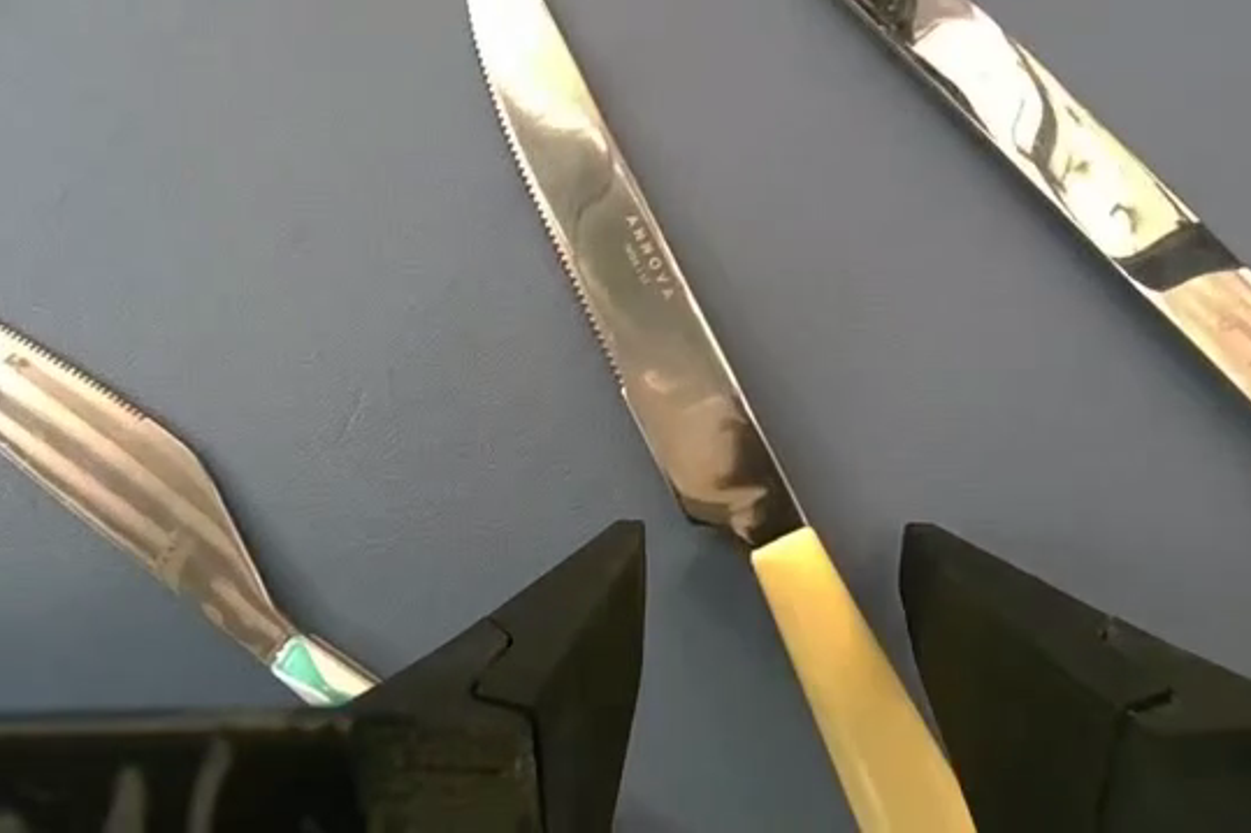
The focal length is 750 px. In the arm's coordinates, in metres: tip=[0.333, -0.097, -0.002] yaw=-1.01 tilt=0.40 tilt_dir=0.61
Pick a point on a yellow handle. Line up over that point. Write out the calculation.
Yellow handle: pixel (899, 783)
Going straight down, the gripper lands at: (777, 553)
Offset right in the picture ~ 0.013 m
Offset up in the picture ~ -0.026 m
Picture right, in the arm's axes = (cos(yaw), sin(yaw)) = (cos(-1.01), sin(-1.01)) = (0.532, -0.847)
Picture up, in the arm's axes = (-sin(yaw), cos(yaw)) = (0.847, 0.532)
Move = offset right * picture right + offset up * picture up = 0.013 * (0.532, -0.847) + (-0.026) * (0.847, 0.532) = (-0.015, -0.025) m
Goal = tip + move = (0.333, -0.097) + (-0.015, -0.025) = (0.318, -0.122) m
Length of the move = sqrt((-0.015)**2 + (-0.025)**2) = 0.029 m
Lined up before moving (within 0.02 m)? 0.029 >= 0.02, so no
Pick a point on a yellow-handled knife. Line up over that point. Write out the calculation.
Yellow-handled knife: pixel (950, 42)
Going straight down, the gripper lands at: (777, 553)
Offset right in the picture ~ 0.026 m
Offset up in the picture ~ 0.075 m
Picture right, in the arm's axes = (cos(yaw), sin(yaw)) = (cos(-1.01), sin(-1.01)) = (0.532, -0.847)
Picture up, in the arm's axes = (-sin(yaw), cos(yaw)) = (0.847, 0.532)
Move = offset right * picture right + offset up * picture up = 0.026 * (0.532, -0.847) + 0.075 * (0.847, 0.532) = (0.077, 0.018) m
Goal = tip + move = (0.333, -0.097) + (0.077, 0.018) = (0.410, -0.079) m
Length of the move = sqrt(0.077**2 + 0.018**2) = 0.079 m
Lined up before moving (within 0.02 m)? 0.079 >= 0.02, so no
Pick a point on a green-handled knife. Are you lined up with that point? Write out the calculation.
Green-handled knife: pixel (100, 453)
Going straight down, the gripper lands at: (777, 553)
Offset right in the picture ~ -0.105 m
Offset up in the picture ~ 0.015 m
Picture right, in the arm's axes = (cos(yaw), sin(yaw)) = (cos(-1.01), sin(-1.01)) = (0.532, -0.847)
Picture up, in the arm's axes = (-sin(yaw), cos(yaw)) = (0.847, 0.532)
Move = offset right * picture right + offset up * picture up = -0.105 * (0.532, -0.847) + 0.015 * (0.847, 0.532) = (-0.043, 0.097) m
Goal = tip + move = (0.333, -0.097) + (-0.043, 0.097) = (0.290, 0.000) m
Length of the move = sqrt((-0.043)**2 + 0.097**2) = 0.106 m
Lined up (within 0.02 m)? 0.106 >= 0.02, so no
